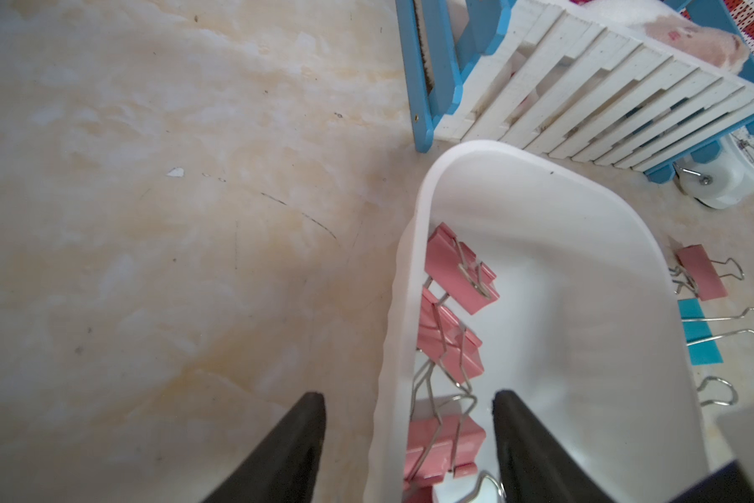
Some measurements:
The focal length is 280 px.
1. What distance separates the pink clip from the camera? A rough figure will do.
11 inches
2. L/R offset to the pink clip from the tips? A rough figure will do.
12 inches right
